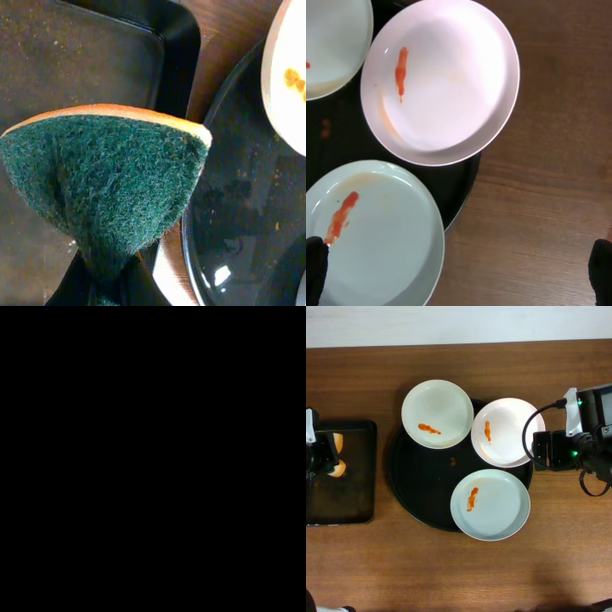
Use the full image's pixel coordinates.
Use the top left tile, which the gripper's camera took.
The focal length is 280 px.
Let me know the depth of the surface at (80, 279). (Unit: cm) Depth: 7 cm.
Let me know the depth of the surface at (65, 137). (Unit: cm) Depth: 7 cm.
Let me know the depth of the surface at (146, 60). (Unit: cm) Depth: 23 cm.
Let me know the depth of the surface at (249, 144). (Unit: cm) Depth: 28 cm.
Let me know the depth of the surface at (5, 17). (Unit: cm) Depth: 18 cm.
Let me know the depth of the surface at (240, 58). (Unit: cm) Depth: 27 cm.
